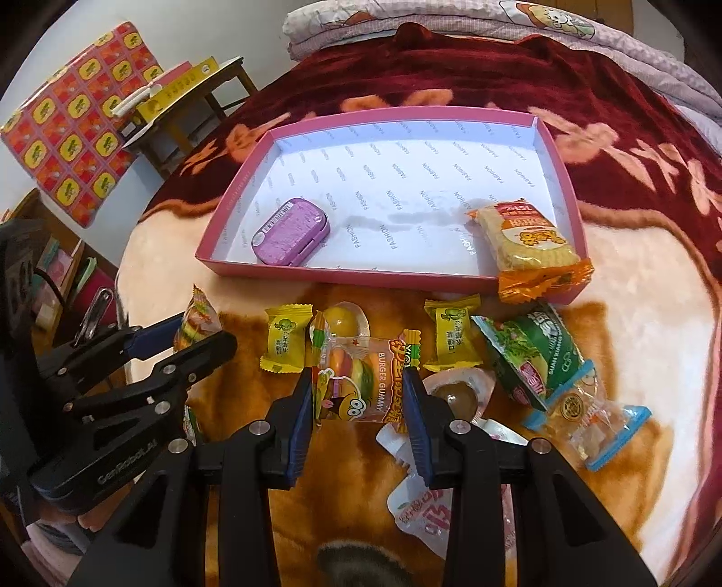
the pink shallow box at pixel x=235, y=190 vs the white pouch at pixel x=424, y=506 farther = pink shallow box
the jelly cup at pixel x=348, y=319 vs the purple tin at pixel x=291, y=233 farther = purple tin
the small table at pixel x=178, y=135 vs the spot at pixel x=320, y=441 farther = small table at pixel x=178, y=135
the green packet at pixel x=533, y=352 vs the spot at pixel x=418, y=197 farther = spot at pixel x=418, y=197
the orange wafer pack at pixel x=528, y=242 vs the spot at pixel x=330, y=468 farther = spot at pixel x=330, y=468
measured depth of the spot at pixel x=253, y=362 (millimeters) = 184
